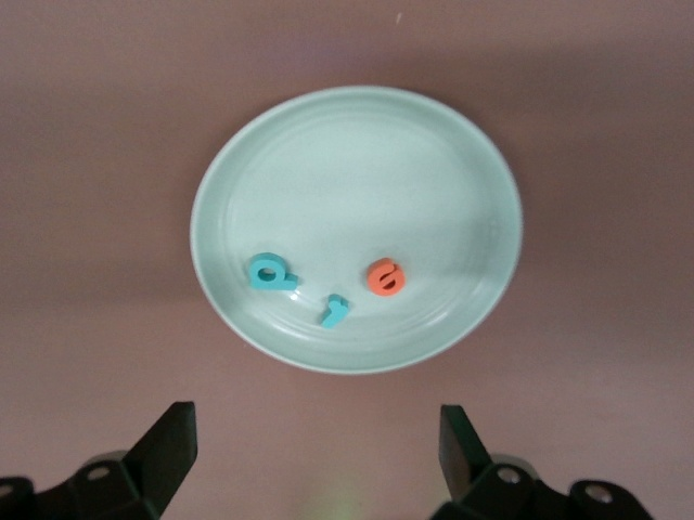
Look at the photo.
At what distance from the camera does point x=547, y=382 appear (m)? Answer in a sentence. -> The camera sees point x=547, y=382 at a depth of 0.358 m.
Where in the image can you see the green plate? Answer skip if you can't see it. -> x=358, y=141
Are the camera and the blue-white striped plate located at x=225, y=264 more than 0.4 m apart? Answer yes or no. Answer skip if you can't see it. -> skip
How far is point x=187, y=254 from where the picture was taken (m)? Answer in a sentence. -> The distance between the camera and point x=187, y=254 comes out to 0.281 m.
